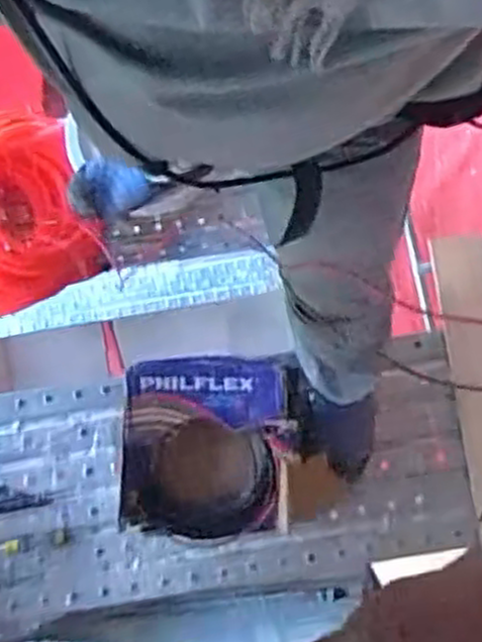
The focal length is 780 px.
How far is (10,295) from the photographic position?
1.668m

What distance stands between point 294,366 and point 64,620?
1.947 ft

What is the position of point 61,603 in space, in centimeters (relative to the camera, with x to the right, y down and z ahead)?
(-31.5, 48.4, 141.6)

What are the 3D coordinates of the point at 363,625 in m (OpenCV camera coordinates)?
(0.074, 0.185, 0.515)

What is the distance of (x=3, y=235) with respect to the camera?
5.434 ft

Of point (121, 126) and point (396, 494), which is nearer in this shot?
point (121, 126)

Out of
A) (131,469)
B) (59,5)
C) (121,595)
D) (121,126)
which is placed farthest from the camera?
(121,595)

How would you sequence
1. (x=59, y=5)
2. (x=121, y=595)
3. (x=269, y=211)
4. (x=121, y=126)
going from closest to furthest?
(x=59, y=5) → (x=121, y=126) → (x=121, y=595) → (x=269, y=211)

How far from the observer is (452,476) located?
146.9cm

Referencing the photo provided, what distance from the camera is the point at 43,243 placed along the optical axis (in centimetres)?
170.4

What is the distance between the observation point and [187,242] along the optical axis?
185.0cm

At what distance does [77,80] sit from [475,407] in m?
1.168

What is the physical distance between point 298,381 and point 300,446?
14.5 cm

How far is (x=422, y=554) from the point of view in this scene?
1455 mm

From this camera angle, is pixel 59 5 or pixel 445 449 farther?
pixel 445 449

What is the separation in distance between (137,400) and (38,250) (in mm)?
561

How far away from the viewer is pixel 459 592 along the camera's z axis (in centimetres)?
51.2

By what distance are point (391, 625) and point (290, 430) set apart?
2.694 feet

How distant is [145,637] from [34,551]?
31.8 cm

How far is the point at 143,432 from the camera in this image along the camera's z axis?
129.8 cm

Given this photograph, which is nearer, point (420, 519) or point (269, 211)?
point (420, 519)

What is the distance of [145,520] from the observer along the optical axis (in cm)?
127.4

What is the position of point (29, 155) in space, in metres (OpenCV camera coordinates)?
(-0.469, -0.366, 1.678)
